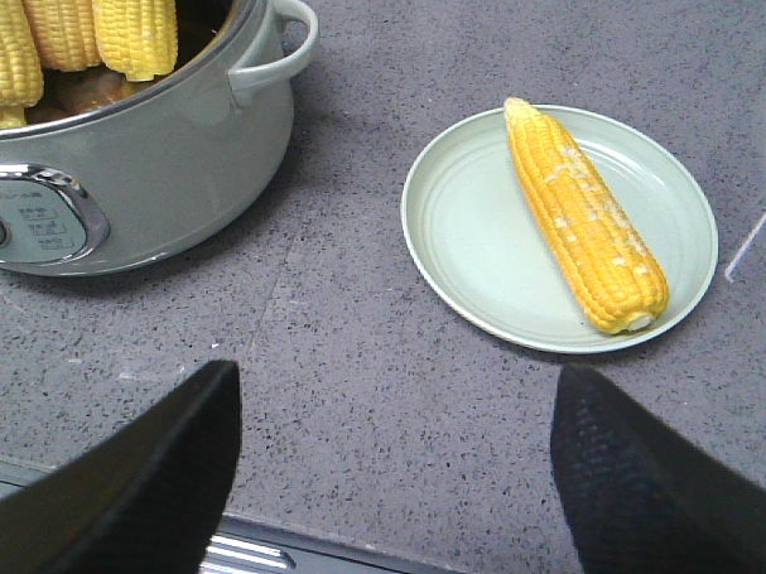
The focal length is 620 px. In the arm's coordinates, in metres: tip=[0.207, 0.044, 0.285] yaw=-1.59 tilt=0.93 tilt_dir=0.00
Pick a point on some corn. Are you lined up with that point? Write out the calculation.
Corn: pixel (615, 278)
Spot straight below the gripper: (407, 557)
Error right in the image ≈ 0.113 m
Error up in the image ≈ 0.133 m
Image right, in the arm's axes = (cos(yaw), sin(yaw)) = (cos(-1.59), sin(-1.59)) = (-0.019, -1.000)
Image up, in the arm's axes = (-sin(yaw), cos(yaw)) = (1.000, -0.019)
Move = error right · image right + error up · image up = 0.113 · (-0.019, -1.000) + 0.133 · (1.000, -0.019) = (0.131, -0.116) m
Target = tip + move = (0.207, 0.044) + (0.131, -0.116) = (0.338, -0.072) m
Length of the move = √(0.131² + (-0.116)²) = 0.175 m
Lined up (within 0.02 m)? 0.175 ≥ 0.02, so no
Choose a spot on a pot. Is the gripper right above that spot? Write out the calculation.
Pot: pixel (121, 183)
Spot straight below the gripper: (407, 557)
Error right in the image ≈ -0.145 m
Error up in the image ≈ 0.162 m
Image right, in the arm's axes = (cos(yaw), sin(yaw)) = (cos(-1.59), sin(-1.59)) = (-0.019, -1.000)
Image up, in the arm's axes = (-sin(yaw), cos(yaw)) = (1.000, -0.019)
Move = error right · image right + error up · image up = -0.145 · (-0.019, -1.000) + 0.162 · (1.000, -0.019) = (0.165, 0.142) m
Target = tip + move = (0.207, 0.044) + (0.165, 0.142) = (0.372, 0.186) m
Length of the move = √(0.165² + 0.142²) = 0.218 m
Lined up (within 0.02 m)? 0.218 ≥ 0.02, so no
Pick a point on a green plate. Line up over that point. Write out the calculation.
Green plate: pixel (475, 242)
Spot straight below the gripper: (407, 557)
Error right in the image ≈ 0.043 m
Error up in the image ≈ 0.184 m
Image right, in the arm's axes = (cos(yaw), sin(yaw)) = (cos(-1.59), sin(-1.59)) = (-0.019, -1.000)
Image up, in the arm's axes = (-sin(yaw), cos(yaw)) = (1.000, -0.019)
Move = error right · image right + error up · image up = 0.043 · (-0.019, -1.000) + 0.184 · (1.000, -0.019) = (0.183, -0.046) m
Target = tip + move = (0.207, 0.044) + (0.183, -0.046) = (0.390, -0.002) m
Length of the move = √(0.183² + (-0.046)²) = 0.189 m
Lined up before moving (within 0.02 m)? 0.189 ≥ 0.02, so no
